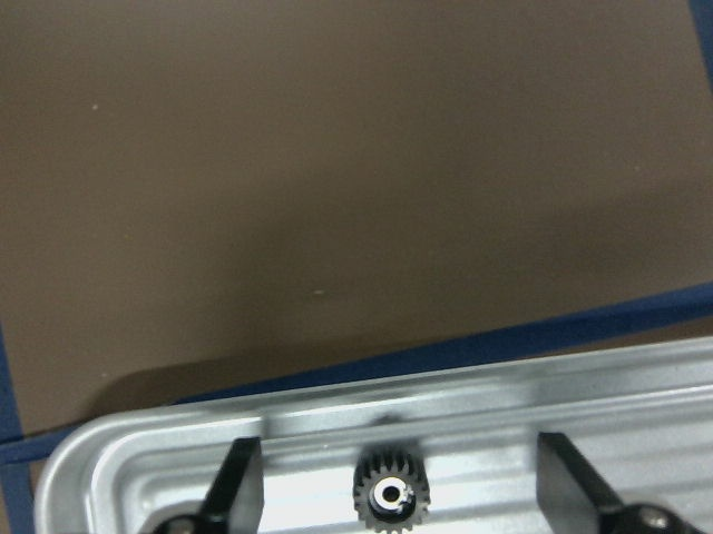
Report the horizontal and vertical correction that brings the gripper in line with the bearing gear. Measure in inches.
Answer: 0.1 left; 0.3 down
